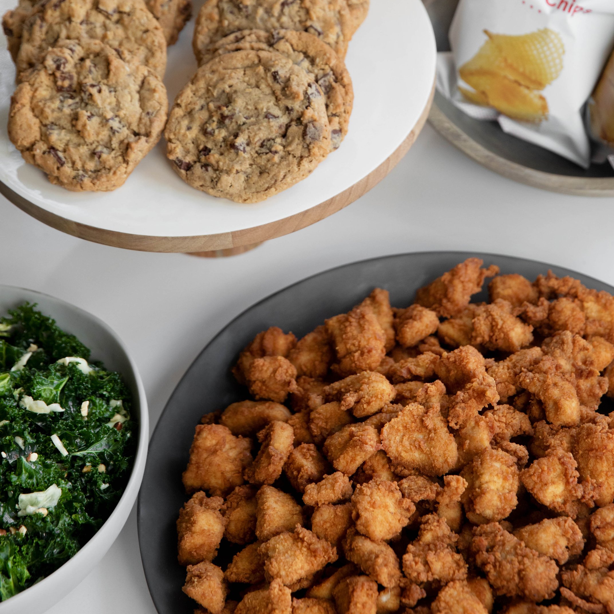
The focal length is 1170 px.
teleop here, will the chocolate chunk cookie near (x=247, y=127) fit between the pads at 5.2 cm open? Answer yes or no.
no

So how long's the fried chicken nugget near (x=513, y=564) in cm? Roughly is fine.
5 cm

Pick the nearer of the chocolate chunk cookie near (x=247, y=127) and the crinkled plastic chip bag near (x=544, y=17).
the chocolate chunk cookie

